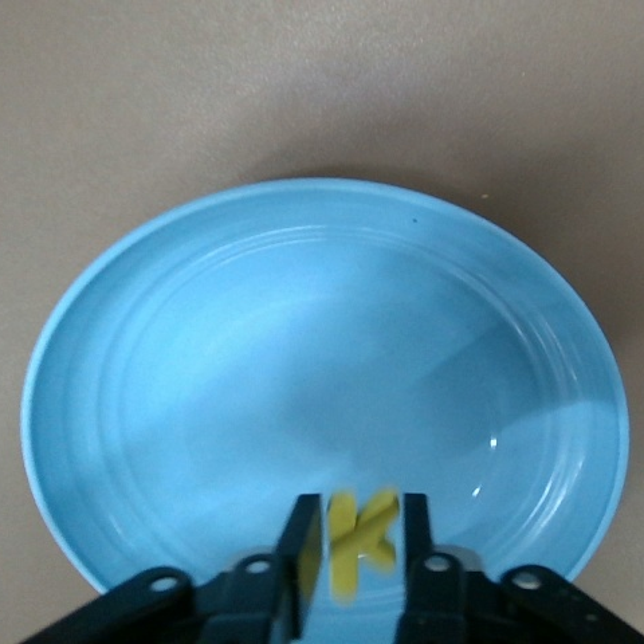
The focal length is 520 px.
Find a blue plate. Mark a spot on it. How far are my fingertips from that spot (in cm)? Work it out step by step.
Where the fingertips would meet: pixel (360, 524), depth ≈ 16.4 cm
Blue plate: pixel (286, 338), depth ≈ 17.2 cm
Ahead = object depth − fingertip depth = 17.2 − 16.4 = 0.8 cm
Right of the fingertips ≈ -2.5 cm
Down from the fingertips ≈ -5.9 cm
Distance = √(ahead² + right² + down²) = √(0.8² + (-2.5)² + (-5.9)²) = 6.5 cm
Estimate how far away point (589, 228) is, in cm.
17.0
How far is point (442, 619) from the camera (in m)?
0.091
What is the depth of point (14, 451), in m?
0.193
